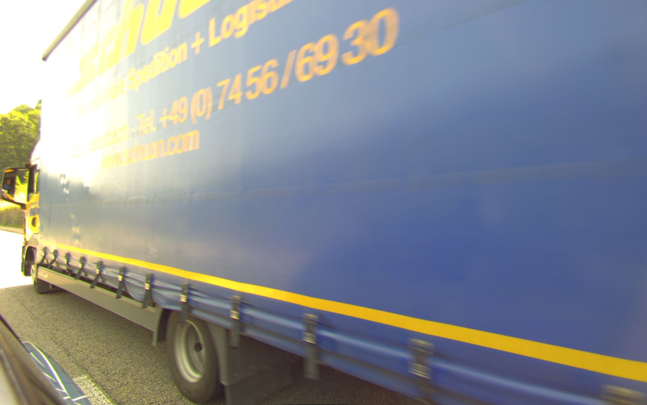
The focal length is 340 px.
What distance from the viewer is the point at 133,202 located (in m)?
2.96

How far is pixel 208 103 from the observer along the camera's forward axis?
2.15 metres

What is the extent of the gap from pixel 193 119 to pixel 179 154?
0.96ft

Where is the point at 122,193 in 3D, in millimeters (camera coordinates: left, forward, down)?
(1817, 3113, -68)

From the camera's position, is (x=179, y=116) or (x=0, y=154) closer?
(x=179, y=116)

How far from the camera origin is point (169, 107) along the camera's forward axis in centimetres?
263

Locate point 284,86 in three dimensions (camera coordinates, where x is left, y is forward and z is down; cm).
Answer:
(16, 159, -53)

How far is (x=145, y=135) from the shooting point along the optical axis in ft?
9.40

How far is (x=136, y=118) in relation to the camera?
300cm

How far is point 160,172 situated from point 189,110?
1.92 feet

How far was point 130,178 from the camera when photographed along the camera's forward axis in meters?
3.04

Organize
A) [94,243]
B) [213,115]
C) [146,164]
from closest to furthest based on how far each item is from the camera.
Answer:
[213,115]
[146,164]
[94,243]

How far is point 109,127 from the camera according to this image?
339 centimetres

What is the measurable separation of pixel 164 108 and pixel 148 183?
2.06 ft

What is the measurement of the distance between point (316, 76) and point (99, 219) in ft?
10.2

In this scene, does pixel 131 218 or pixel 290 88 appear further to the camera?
pixel 131 218

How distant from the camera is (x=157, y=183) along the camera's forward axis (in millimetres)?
2722

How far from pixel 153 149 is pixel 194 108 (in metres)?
0.69

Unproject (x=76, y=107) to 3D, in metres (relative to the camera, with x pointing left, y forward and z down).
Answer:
(2.93, 4.07, -1.10)

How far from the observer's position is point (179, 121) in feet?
8.33

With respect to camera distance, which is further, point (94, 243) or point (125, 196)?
point (94, 243)

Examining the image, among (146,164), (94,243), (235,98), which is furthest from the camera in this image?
(94,243)

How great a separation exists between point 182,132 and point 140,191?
0.76 meters
